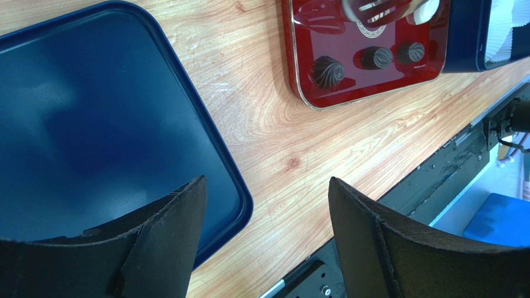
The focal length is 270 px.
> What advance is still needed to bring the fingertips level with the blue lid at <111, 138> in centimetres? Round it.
4cm
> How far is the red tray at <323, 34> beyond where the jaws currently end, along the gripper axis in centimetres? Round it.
16cm
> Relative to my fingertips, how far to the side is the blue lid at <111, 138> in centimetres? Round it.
10cm to the left
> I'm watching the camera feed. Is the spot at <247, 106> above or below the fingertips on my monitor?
above
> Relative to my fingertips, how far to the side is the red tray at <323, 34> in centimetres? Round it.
5cm to the right
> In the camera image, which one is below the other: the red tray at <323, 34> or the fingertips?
the fingertips
